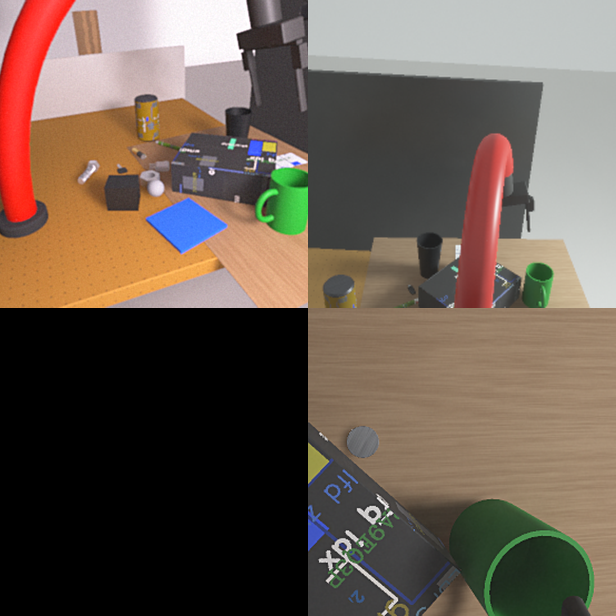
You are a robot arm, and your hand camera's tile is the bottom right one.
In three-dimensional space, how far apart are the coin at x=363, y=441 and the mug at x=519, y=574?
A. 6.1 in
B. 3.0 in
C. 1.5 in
A
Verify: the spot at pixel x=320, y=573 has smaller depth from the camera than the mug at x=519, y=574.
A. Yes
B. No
A
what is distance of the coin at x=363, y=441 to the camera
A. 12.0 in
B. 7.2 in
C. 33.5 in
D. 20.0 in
A
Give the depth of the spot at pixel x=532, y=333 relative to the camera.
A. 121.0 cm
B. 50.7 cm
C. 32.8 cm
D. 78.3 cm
C
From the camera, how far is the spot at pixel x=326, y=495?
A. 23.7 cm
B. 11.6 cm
A
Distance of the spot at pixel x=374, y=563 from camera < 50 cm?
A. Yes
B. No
A
